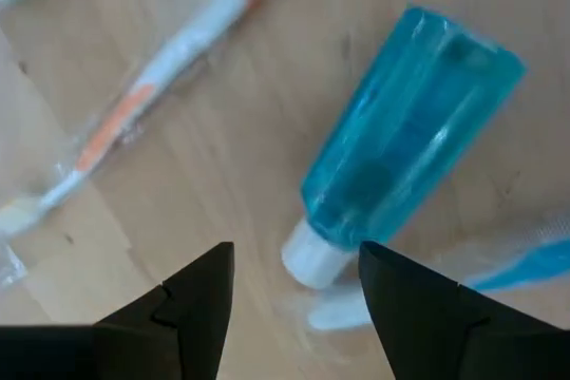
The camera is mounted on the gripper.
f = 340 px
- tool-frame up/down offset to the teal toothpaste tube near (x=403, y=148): Up: 0.033 metres
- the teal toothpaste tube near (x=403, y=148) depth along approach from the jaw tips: 0.005 metres
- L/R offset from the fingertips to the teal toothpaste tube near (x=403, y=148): Right: 0.032 metres
